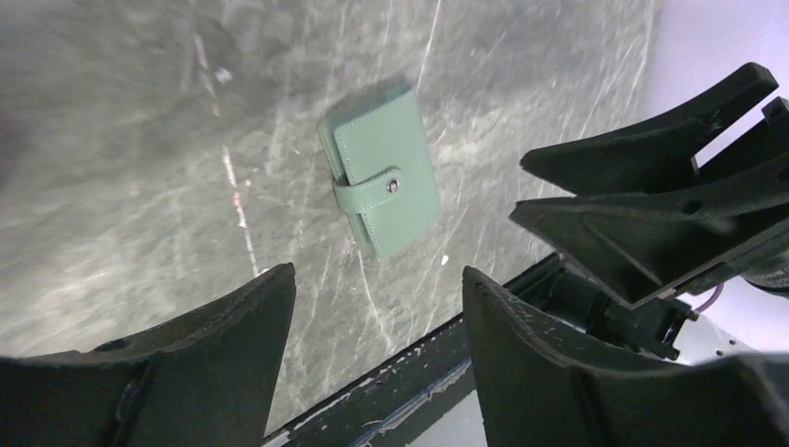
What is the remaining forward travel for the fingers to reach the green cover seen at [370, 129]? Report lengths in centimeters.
13.6
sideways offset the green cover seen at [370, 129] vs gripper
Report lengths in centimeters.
left: 1.0
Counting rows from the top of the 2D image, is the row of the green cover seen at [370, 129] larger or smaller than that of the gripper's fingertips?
smaller
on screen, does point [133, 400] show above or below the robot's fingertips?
below
